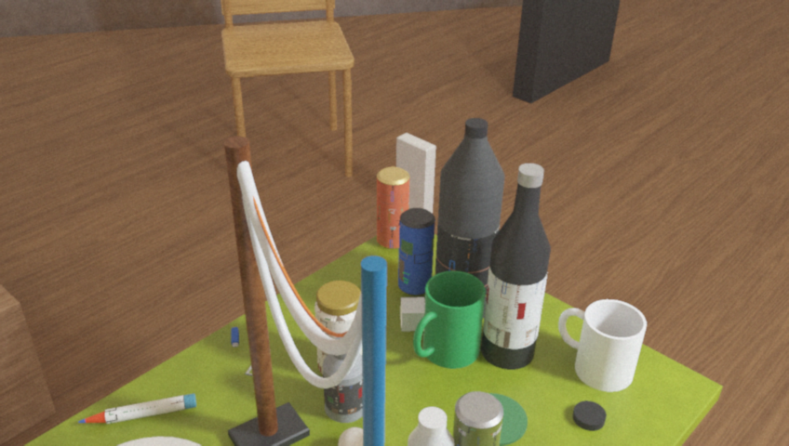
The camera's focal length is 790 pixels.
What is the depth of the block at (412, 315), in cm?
112.5
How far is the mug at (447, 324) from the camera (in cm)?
109.1
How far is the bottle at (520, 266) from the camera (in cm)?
99.4
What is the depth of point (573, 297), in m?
2.390
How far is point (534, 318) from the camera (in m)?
1.054
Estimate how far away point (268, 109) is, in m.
3.416
